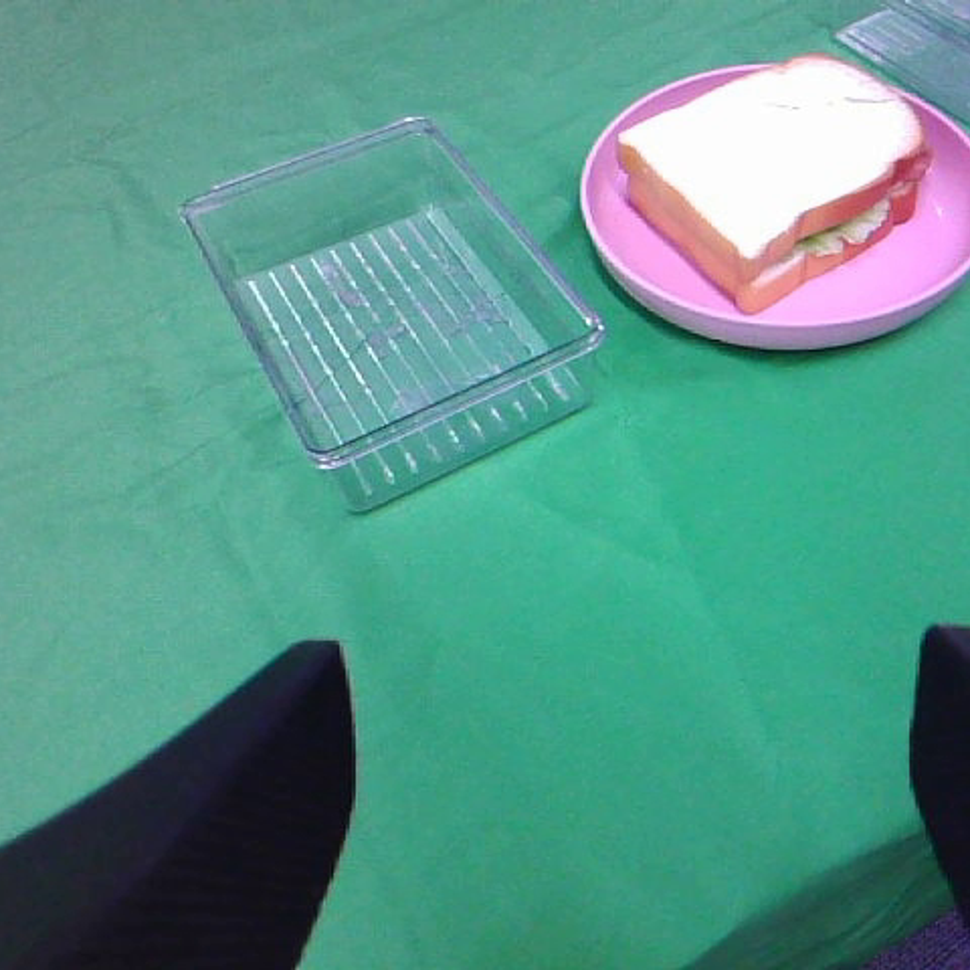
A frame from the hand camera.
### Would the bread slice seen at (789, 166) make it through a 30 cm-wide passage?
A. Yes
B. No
A

